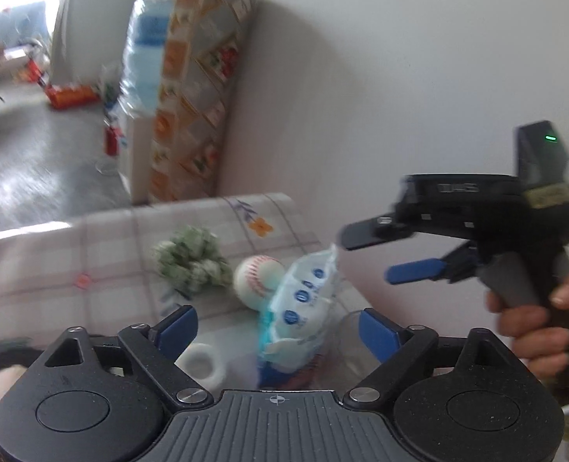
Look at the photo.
Operator: Give the depth of the baseball at pixel [258, 280] relative to the camera. [cm] Digits only.
Robot: 27.2
Operator: Which is the closer of the two, point [298, 245] or the green scrunchie at pixel [192, 259]?
Robot: green scrunchie at pixel [192, 259]
Operator: between the white tape roll at pixel [200, 366] and point [147, 163] which is further from camera
Robot: point [147, 163]
Operator: Depth to the wipes packet at pixel [301, 297], please. [cm] Digits only.
Robot: 23.0
